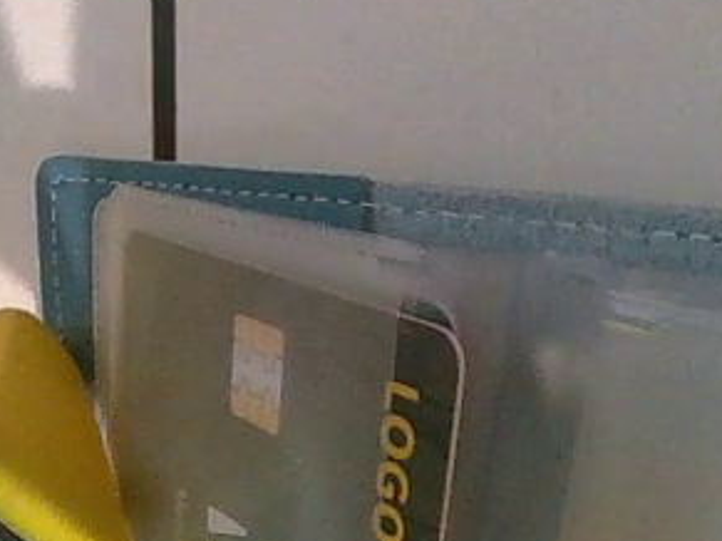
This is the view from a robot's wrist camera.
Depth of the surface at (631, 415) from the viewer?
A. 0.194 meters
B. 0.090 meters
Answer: B. 0.090 meters
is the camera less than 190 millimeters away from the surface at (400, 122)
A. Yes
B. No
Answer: A. Yes
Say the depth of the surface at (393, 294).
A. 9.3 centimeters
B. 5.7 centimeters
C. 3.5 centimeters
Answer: A. 9.3 centimeters
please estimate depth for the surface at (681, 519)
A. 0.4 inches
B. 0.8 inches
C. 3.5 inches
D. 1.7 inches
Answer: C. 3.5 inches
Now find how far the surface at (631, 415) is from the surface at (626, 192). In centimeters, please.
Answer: 2.1 centimeters
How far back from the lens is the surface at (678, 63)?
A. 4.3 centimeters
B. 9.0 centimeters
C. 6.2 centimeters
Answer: B. 9.0 centimeters
